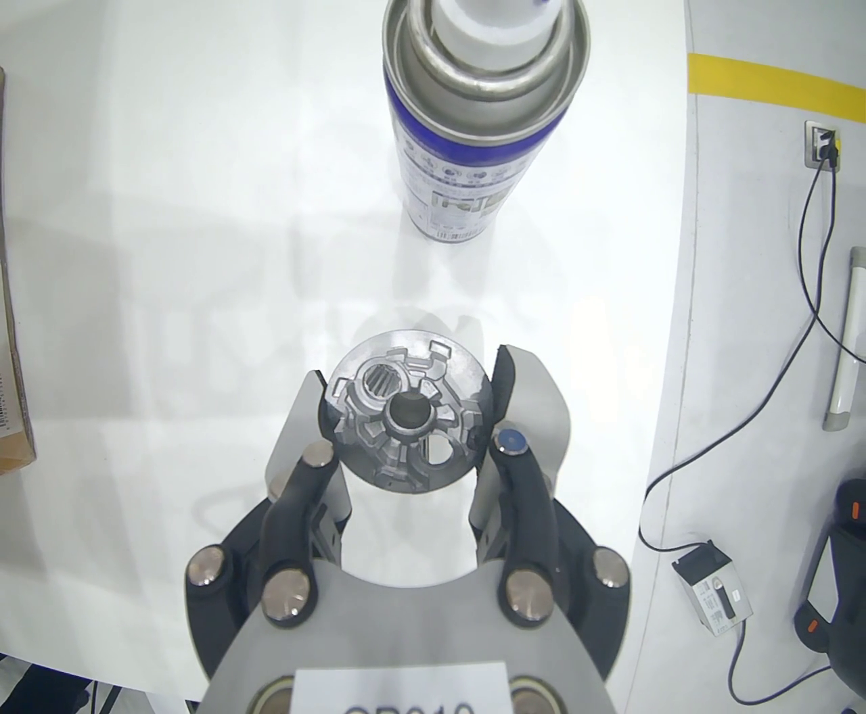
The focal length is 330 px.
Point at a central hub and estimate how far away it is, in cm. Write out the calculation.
Location: (406, 422)
Endpoints: (391, 415), (430, 404)
Apparent span = sqrt((430 - 391)^2 + (415 - 404)^2) = 41 px
Real span: about 1.2 cm
Distance from the camera = focal length * real span / apparent span = 330 * 1.2 / 41 = 9.7 cm
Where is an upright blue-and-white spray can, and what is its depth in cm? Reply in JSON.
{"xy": [473, 135], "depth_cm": 6.8}
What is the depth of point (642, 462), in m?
0.18
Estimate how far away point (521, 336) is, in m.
0.17
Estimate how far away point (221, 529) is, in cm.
18.4
